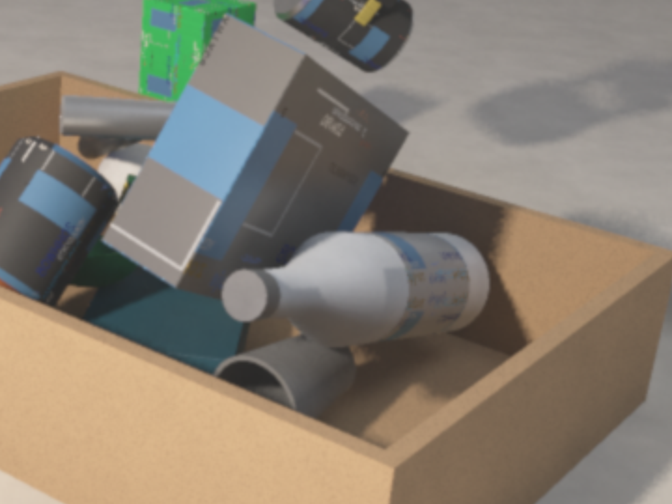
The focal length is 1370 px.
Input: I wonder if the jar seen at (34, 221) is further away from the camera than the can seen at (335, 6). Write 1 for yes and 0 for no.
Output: 0
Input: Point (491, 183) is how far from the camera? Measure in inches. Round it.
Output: 58
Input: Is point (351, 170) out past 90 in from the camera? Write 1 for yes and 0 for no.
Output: 0
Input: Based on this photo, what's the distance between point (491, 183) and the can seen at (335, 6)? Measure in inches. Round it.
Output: 14
